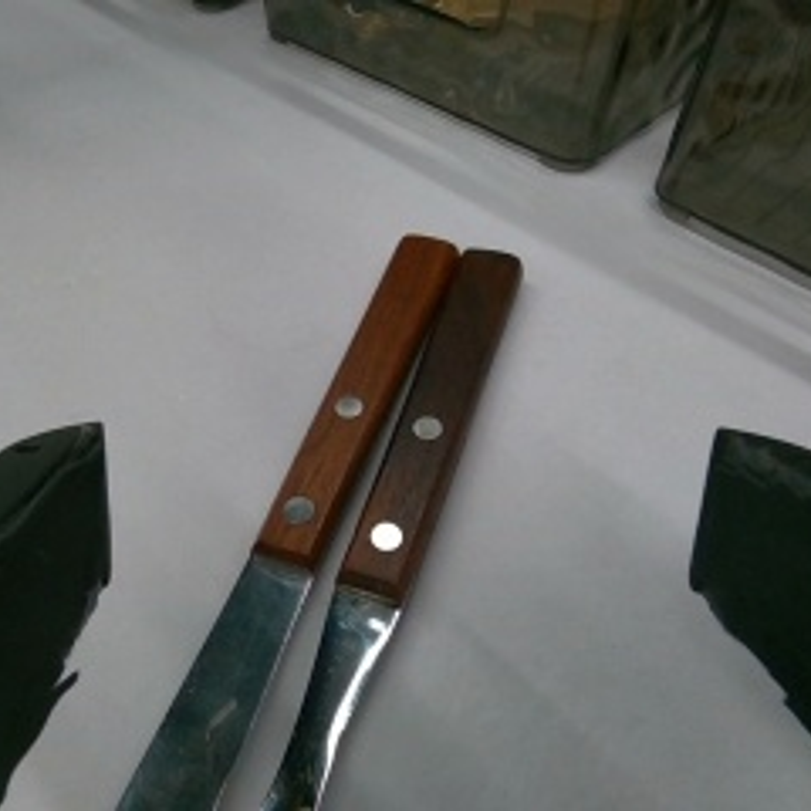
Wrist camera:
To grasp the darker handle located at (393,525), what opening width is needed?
0.013 m
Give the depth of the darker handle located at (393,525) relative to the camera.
0.137 m
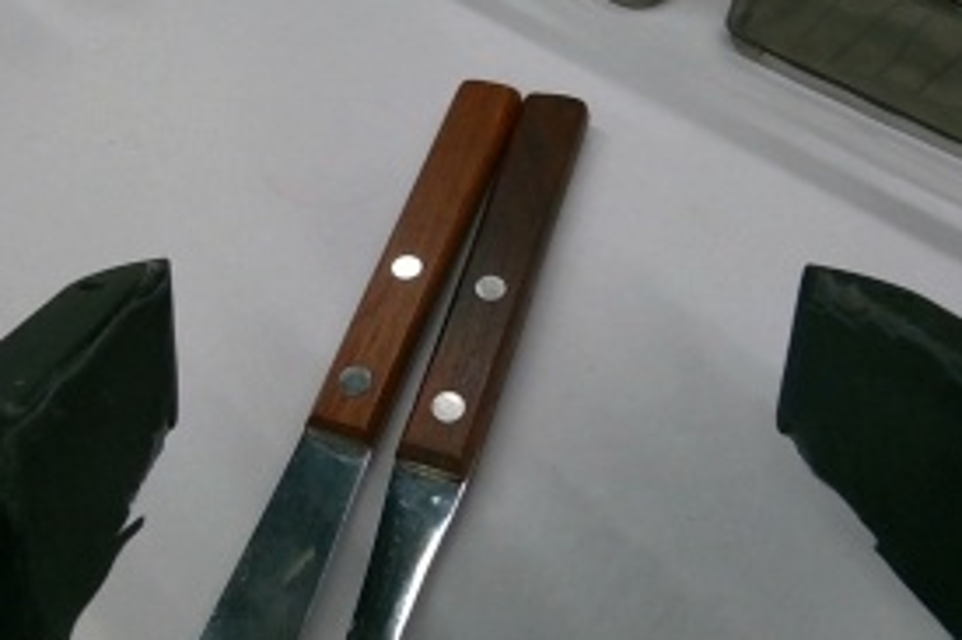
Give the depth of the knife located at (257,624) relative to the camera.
0.114 m
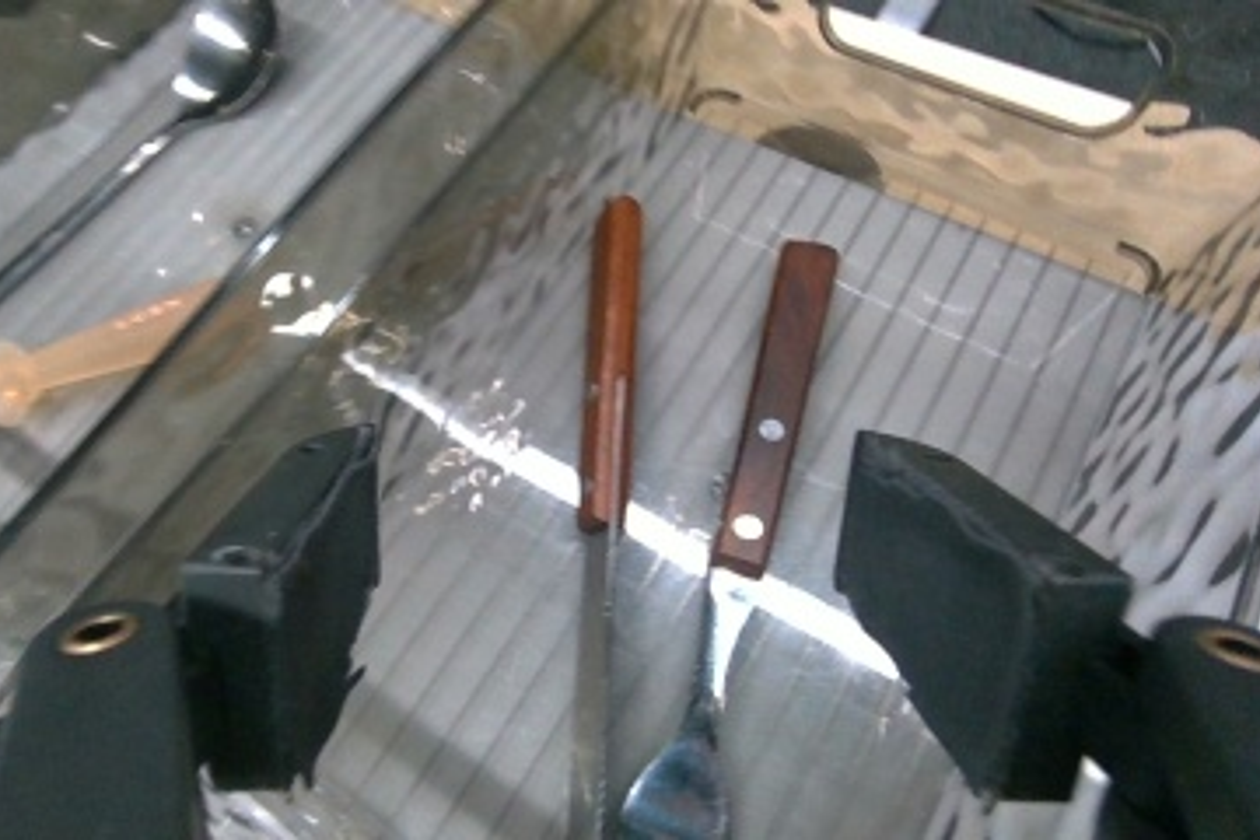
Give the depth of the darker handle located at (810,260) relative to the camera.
0.212 m
